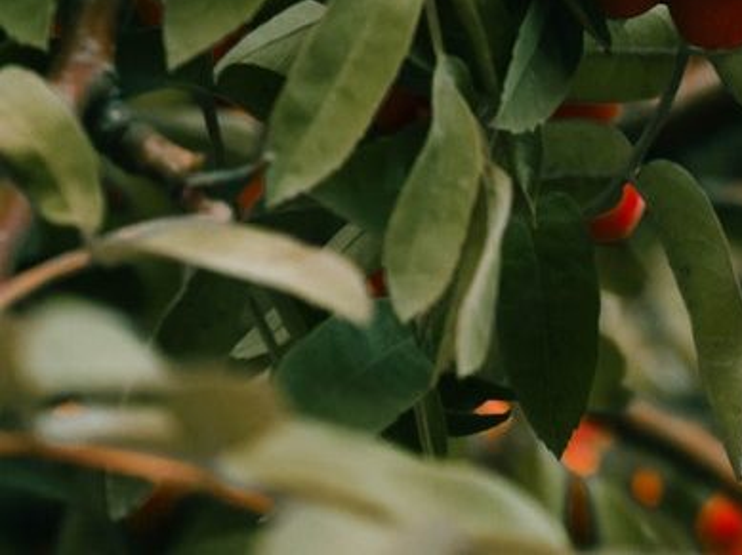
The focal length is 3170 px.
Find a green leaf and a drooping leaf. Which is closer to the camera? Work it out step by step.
Green leaf: at (704, 296), depth ≈ 32.1 cm
Drooping leaf: at (390, 483), depth ≈ 23.1 cm
Comparison: 23.1 < 32.1
Closer: drooping leaf
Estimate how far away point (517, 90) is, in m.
0.294
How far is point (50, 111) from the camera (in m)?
0.279
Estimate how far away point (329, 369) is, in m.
0.286
